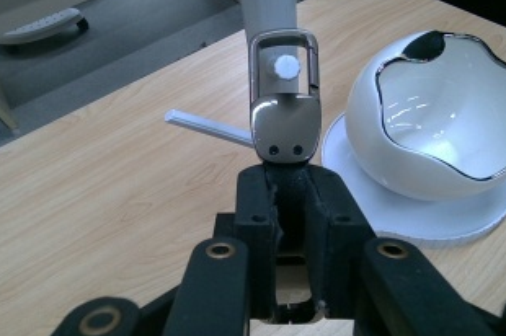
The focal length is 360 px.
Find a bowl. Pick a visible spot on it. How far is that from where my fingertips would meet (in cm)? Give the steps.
Where the fingertips would meet: pixel (280, 198), depth ~ 11.4 cm
Bowl: pixel (441, 110), depth ~ 31.4 cm
Forward = object depth - fingertip depth = 31.4 - 11.4 = 20.0 cm
Right of the fingertips ~ 16.1 cm
Down from the fingertips ~ -6.5 cm
Straight-line distance = sqrt(forward**2 + right**2 + down**2) = sqrt(20.0**2 + 16.1**2 + (-6.5)**2) = 26.5 cm
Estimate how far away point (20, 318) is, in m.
0.285
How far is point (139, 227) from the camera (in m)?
0.325
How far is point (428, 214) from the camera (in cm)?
28.6
